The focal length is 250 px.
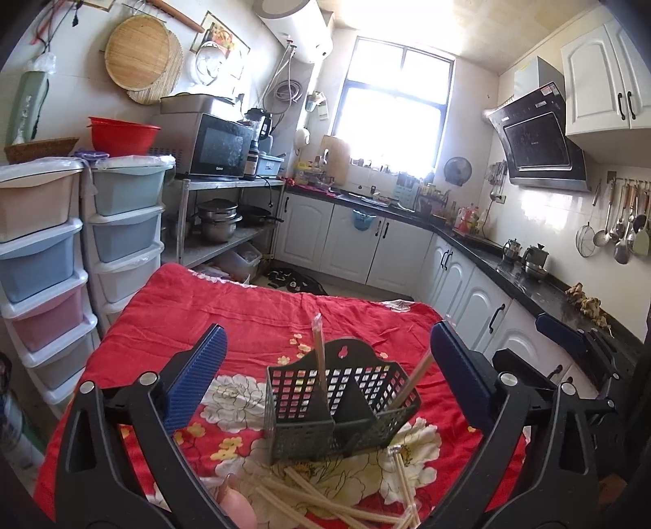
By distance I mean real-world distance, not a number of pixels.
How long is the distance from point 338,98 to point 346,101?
0.110 m

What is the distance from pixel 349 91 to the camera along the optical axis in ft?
7.252

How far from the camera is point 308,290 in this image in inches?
77.12

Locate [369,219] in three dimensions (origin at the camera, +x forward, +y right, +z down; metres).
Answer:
(1.832, 0.328, -0.298)

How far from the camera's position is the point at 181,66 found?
81.6 centimetres

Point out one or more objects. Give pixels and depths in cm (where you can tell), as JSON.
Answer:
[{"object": "black counter", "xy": [525, 280]}, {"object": "dark perforated utensil caddy", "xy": [339, 405], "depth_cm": 30.2}, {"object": "microwave", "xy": [211, 147], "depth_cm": 90.8}, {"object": "red floral cloth", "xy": [228, 318], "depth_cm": 49.1}]

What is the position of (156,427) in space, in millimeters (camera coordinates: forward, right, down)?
(42, -42, 42)

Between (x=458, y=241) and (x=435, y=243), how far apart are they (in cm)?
40.8

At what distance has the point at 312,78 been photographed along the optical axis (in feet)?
6.265

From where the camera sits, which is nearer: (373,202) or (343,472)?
(343,472)

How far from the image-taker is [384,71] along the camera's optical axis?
209.5 cm

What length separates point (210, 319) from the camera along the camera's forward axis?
0.467 metres

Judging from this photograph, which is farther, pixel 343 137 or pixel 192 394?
pixel 343 137

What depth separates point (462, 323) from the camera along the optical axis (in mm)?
1052

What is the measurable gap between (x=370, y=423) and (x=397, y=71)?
2.974m

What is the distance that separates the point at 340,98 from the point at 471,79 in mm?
1503

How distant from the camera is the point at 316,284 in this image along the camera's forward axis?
2065 millimetres

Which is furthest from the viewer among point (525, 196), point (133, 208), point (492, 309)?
point (525, 196)
